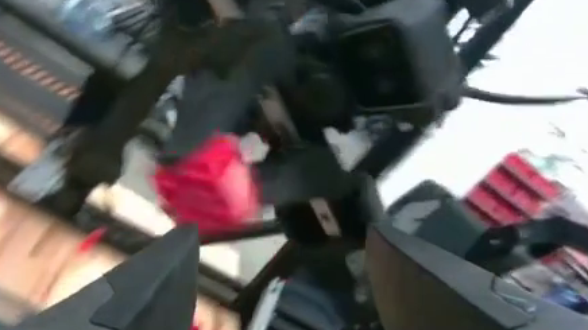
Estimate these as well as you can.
Operator: Which is farther away in this picture, the block at [208, 181] or the surface at [103, 136]?
Robot: the surface at [103, 136]
Operator: distance the surface at [412, 88] and the block at [208, 181]
Robot: 0.105 m
Operator: Need to know if the surface at [440, 200] is further from the camera than the surface at [571, 69]. Return a boolean.
Robot: false
Operator: Distance of the surface at [88, 256] from the lens?
Robot: 0.652 m
